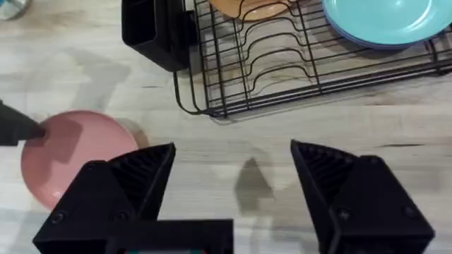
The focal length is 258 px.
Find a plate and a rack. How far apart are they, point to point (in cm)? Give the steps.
Plate: at (71, 151), depth ≈ 41.7 cm
Rack: at (297, 64), depth ≈ 41.2 cm
Gap in the image plane ≈ 38.8 cm
Depth gap = 41.7 - 41.2 = 0.5 cm
Total distance = √(gap in the image plane² + depth gap²) = √(38.8² + 0.5²) = 38.8 cm
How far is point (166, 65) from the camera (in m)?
0.402
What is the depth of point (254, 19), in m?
0.438
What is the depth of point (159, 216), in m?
0.409
